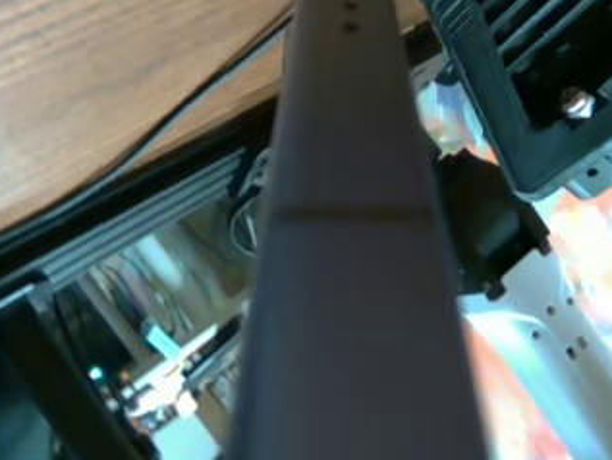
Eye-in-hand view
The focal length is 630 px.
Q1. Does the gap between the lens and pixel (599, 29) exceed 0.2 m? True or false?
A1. false

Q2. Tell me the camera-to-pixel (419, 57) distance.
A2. 0.429 m

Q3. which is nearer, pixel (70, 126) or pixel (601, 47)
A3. pixel (601, 47)

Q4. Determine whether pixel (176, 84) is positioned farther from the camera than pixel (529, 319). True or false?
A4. false

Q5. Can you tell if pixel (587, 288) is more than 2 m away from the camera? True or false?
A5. false

